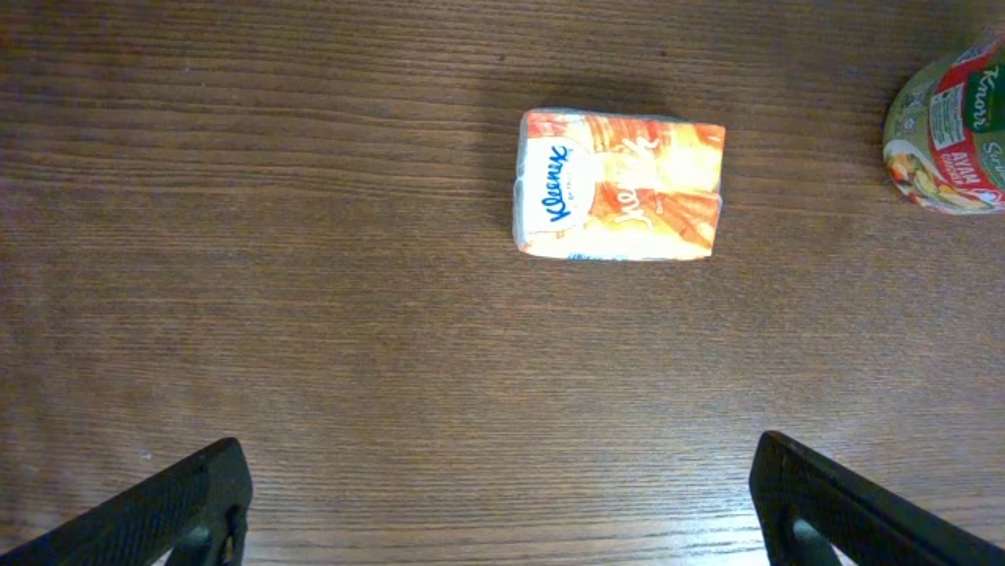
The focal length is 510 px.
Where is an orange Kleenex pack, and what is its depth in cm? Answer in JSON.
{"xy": [619, 186], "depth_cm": 18.8}
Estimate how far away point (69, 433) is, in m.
0.209
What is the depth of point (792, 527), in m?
0.082
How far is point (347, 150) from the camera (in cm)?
20.6
